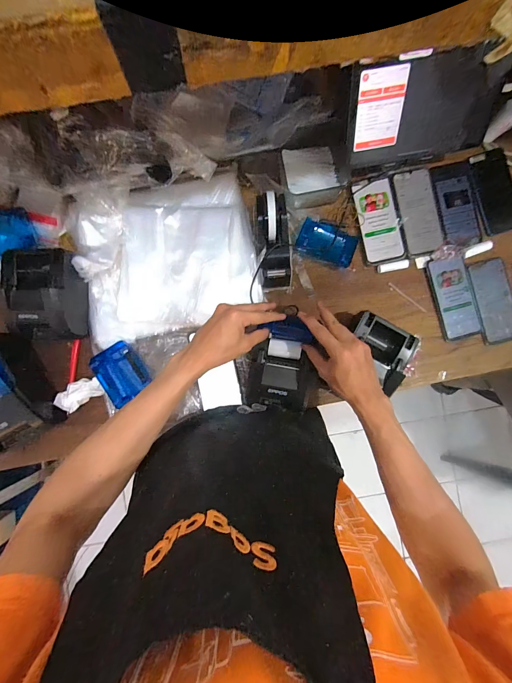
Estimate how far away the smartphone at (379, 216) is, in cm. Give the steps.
Opposite edges: (371, 180), (388, 262)
Physical size parallel to the image plane ≈ 16.7 cm
Apparent size = √((388 − 371)² + (262 − 180)²) = 84 px
Focal length ≈ 300 px
Distance = focal length × physical size ÷ apparent size = 300 × 16.7 ÷ 84 = 59.6 cm
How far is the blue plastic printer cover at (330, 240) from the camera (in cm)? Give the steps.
Opposite edges: (297, 233), (354, 253)
Physical size parallel to the image plane ≈ 11.7 cm
Apparent size = √((354 − 297)² + (253 − 233)²) = 60 px
Distance = focal length × physical size ÷ apparent size = 300 × 11.7 ÷ 60 = 58.5 cm
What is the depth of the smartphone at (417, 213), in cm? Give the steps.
Opposite edges: (409, 171), (427, 254)
Physical size parallel to the image plane ≈ 16.7 cm
Apparent size = √((427 − 409)² + (254 − 171)²) = 85 px
Distance = focal length × physical size ÷ apparent size = 300 × 16.7 ÷ 85 = 58.9 cm
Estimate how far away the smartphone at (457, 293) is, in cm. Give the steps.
Opposite edges: (443, 258), (464, 338)
Physical size parallel to the image plane ≈ 16.3 cm
Apparent size = √((464 − 443)² + (338 − 258)²) = 83 px
Distance = focal length × physical size ÷ apparent size = 300 × 16.3 ÷ 83 = 58.9 cm
